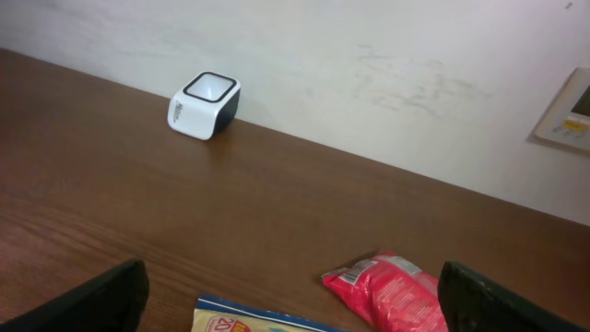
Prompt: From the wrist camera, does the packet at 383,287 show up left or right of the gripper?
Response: right

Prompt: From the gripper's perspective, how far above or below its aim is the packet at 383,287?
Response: 14.9 centimetres down in the wrist view.

